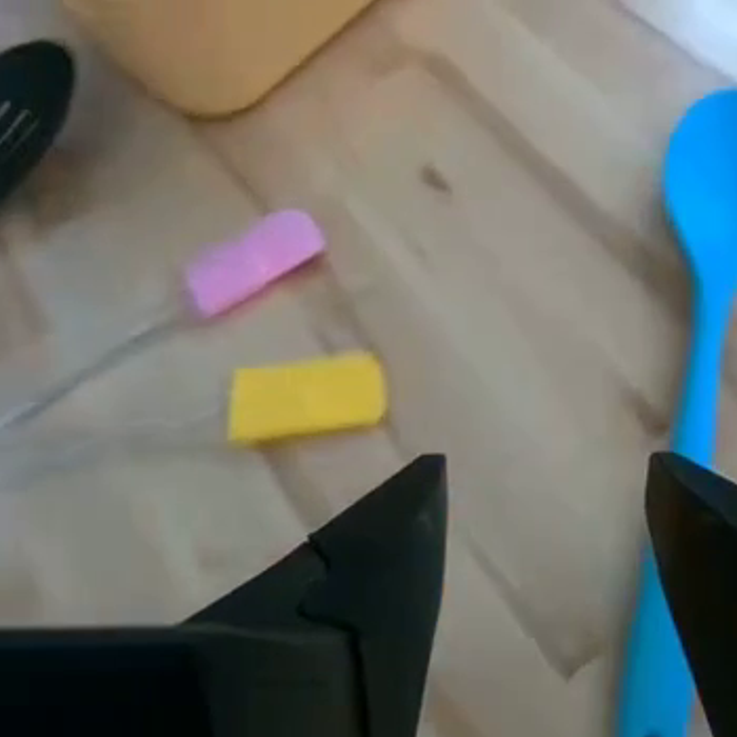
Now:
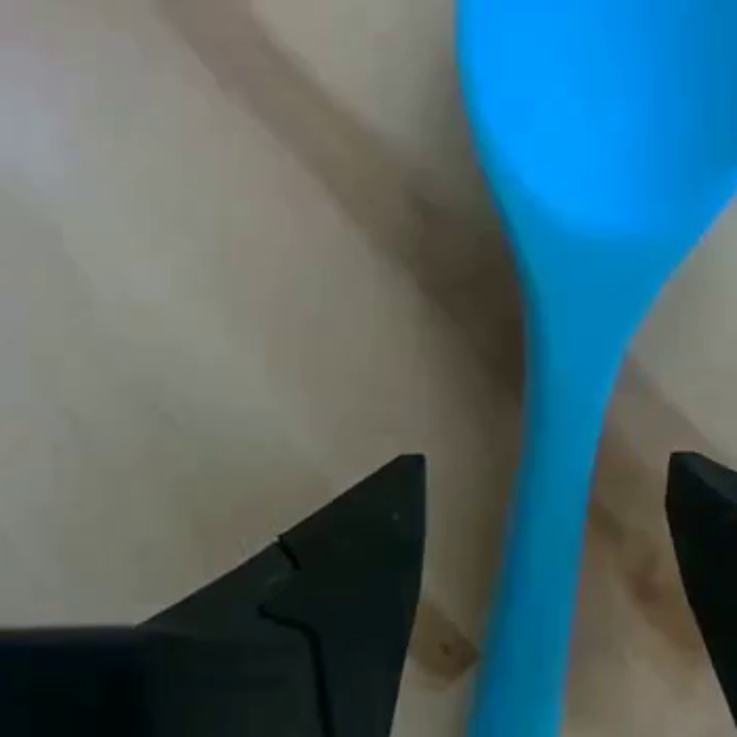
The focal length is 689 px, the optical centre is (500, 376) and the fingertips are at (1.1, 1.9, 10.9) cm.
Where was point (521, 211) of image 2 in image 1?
[688, 233]
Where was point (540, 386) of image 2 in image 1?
[698, 310]
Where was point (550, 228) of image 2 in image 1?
[700, 240]
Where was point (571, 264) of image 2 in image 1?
[710, 253]
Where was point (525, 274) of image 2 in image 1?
[691, 260]
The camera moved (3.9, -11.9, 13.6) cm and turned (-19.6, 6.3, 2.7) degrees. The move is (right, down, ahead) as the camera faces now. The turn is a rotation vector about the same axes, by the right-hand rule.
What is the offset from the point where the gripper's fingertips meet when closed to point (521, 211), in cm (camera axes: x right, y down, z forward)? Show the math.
Match in image 1: (688, 233)
Lens distortion: small
With the camera's turn undone = (688, 233) rotated by (19.6, -6.3, -2.7) degrees = (615, -44)
Disparity in y = -44 − 211 = -255 px
Pixels from centre = -44 − 376 = -420 px
Depth = (focal length × move down − pixels from centre × move ahead) / disparity = (689 × (-11.9) − (-420) × 13.6) / (-255) = (-8199.1 − (-5712)) / (-255) = -2487.1 / (-255) = 9.8 cm
Right of the camera = (x − centre x) × depth / focal length = (521 − 500) × 9.8 / 689 = 0.3 cm
Down from the camera = (y − centre y) × depth / focal length = (211 − 376) × 9.8 / 689 = -2.3 cm
Offset = (right, down, depth) − fingertips = (0.3, -2.3, 9.8) − (1.1, 1.9, 10.9) = (-0.8, -4.2, -1.1) cm
Would the fingertips close on that exact spot? no
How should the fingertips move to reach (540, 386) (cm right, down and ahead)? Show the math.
Match in image 1: (698, 310)
Lens distortion: small
With the camera's turn undone = (698, 310) rotated by (19.6, -6.3, -2.7) degrees = (624, 50)
Disparity in y = 50 − 386 = -336 px
Pixels from centre = 50 − 376 = -326 px
Depth = (focal length × move down − pixels from centre × move ahead) / disparity = (689 × (-11.9) − (-326) × 13.6) / (-336) = (-8199.1 − (-4433.6)) / (-336) = -3765.5 / (-336) = 11.2 cm
Right of the camera = (x − centre x) × depth / focal length = (540 − 500) × 11.2 / 689 = 0.7 cm
Down from the camera = (y − centre y) × depth / focal length = (386 − 376) × 11.2 / 689 = 0.2 cm
Offset = (right, down, depth) − fingertips = (0.7, 0.2, 11.2) − (1.1, 1.9, 10.9) = (-0.4, -1.7, 0.3) cm
Would the fingertips close on that exact spot? maybe
